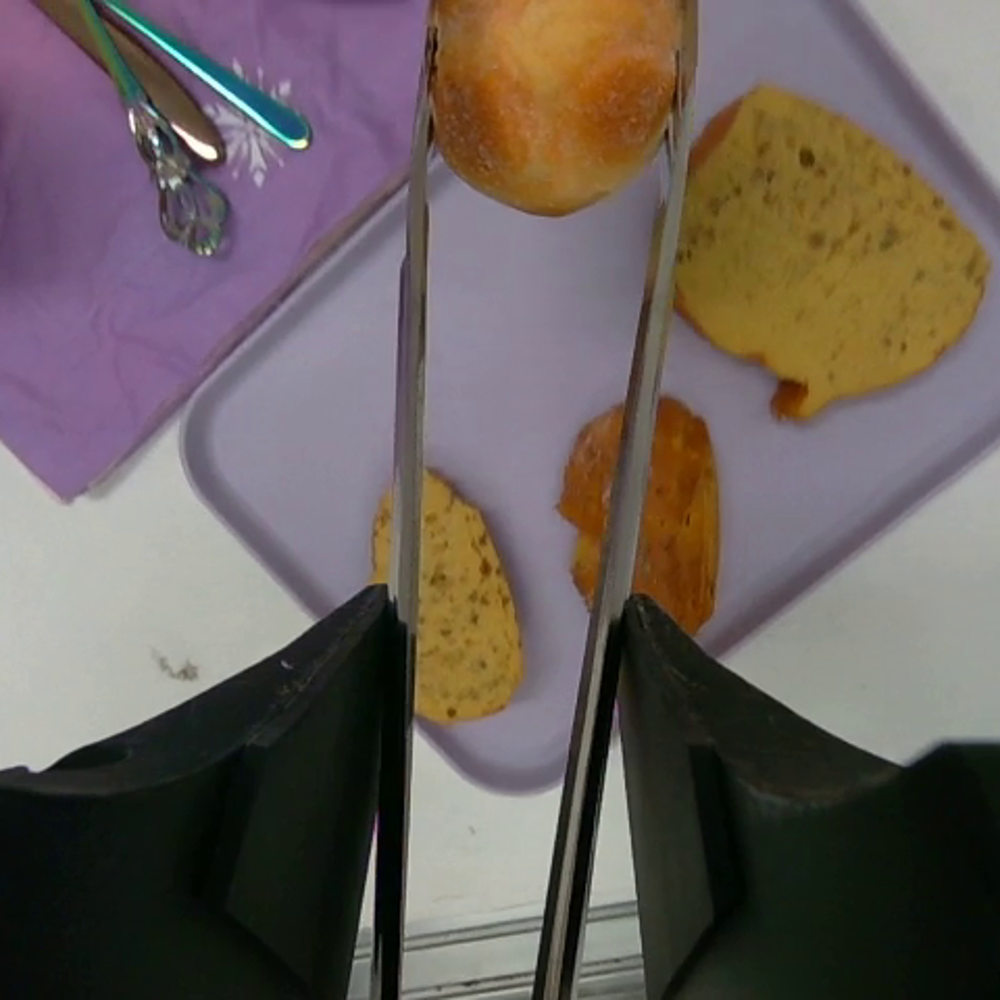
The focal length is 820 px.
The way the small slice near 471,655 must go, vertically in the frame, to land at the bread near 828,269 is up.
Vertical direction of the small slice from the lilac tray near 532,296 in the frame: down
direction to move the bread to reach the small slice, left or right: left
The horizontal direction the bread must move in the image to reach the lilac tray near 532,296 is left.
